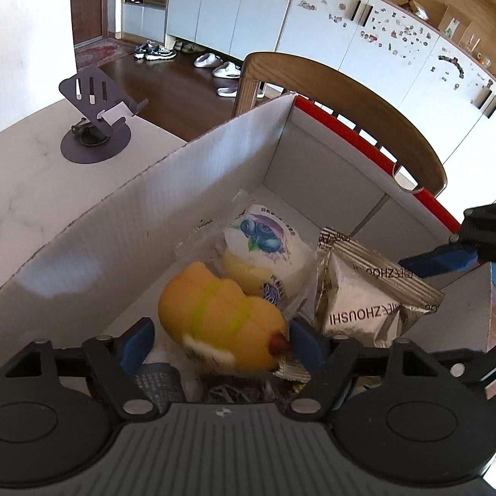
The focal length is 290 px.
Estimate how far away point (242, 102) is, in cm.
53.6
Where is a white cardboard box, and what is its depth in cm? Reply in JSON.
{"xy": [134, 214], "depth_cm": 13.8}
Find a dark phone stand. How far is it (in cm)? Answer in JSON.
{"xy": [95, 118], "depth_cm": 22.7}
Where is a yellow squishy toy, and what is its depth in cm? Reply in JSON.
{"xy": [221, 317], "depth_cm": 13.7}
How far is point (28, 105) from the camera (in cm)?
77.3
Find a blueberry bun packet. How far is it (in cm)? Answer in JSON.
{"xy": [263, 244], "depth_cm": 18.6}
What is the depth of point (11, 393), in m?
0.053
